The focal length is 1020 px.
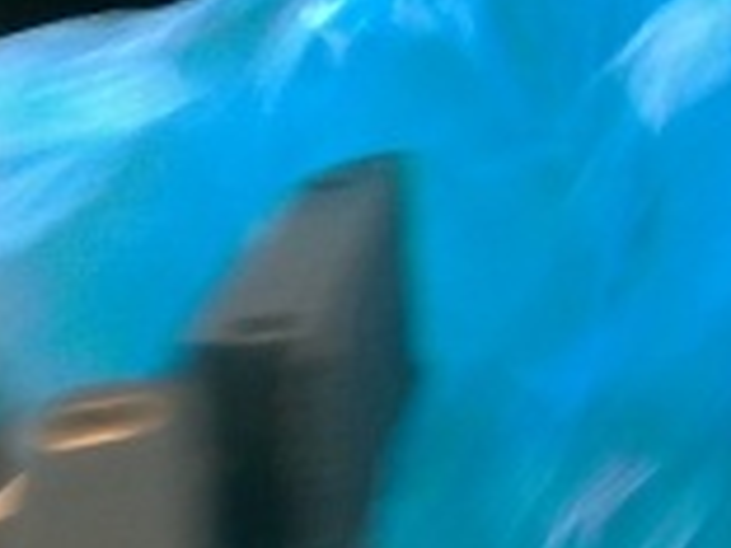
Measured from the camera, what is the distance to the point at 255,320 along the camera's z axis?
76 millimetres

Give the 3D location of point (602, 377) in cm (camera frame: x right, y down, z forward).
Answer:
(2.8, 1.2, 11.8)

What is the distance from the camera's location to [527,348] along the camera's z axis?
0.403 ft

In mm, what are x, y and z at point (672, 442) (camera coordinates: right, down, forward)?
(37, 20, 120)

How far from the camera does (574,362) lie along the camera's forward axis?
0.120m

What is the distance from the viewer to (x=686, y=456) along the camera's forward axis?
12.1cm

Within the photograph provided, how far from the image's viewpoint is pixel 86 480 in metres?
0.069

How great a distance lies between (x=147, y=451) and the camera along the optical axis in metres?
0.071

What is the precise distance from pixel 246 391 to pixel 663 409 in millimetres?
61

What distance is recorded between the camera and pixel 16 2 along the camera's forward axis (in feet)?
4.942

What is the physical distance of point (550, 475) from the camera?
0.400 feet

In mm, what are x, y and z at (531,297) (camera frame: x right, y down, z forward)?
(20, 3, 124)

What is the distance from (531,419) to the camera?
12.1cm
